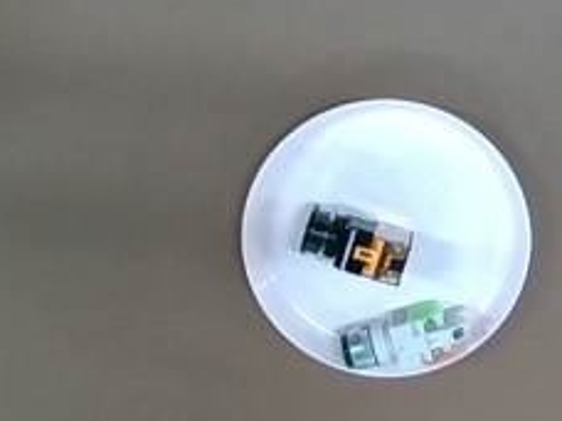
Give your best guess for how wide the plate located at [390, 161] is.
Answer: Probably around 18.4 centimeters.
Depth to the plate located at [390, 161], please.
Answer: Estimated at 61.0 centimeters.
